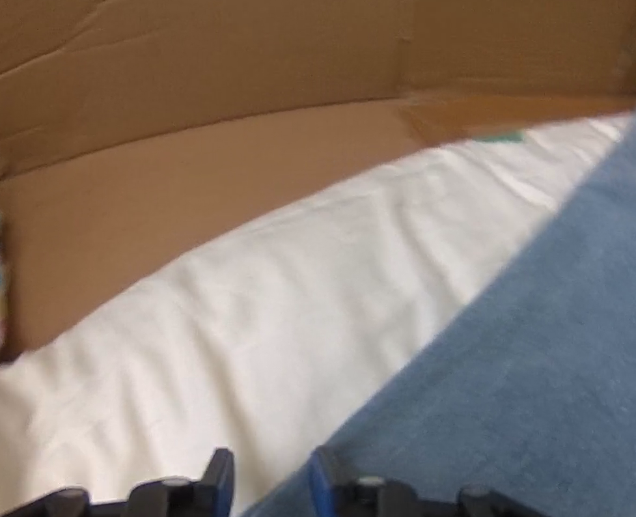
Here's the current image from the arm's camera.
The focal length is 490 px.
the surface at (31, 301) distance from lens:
24.2 cm.
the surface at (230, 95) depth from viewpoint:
31.8 cm.
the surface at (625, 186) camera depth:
25.3 cm.
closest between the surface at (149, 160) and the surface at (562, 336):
The surface at (562, 336).
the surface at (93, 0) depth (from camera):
24.2 cm.
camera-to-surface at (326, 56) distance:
31.0 cm.
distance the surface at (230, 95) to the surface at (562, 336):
25.3 cm.
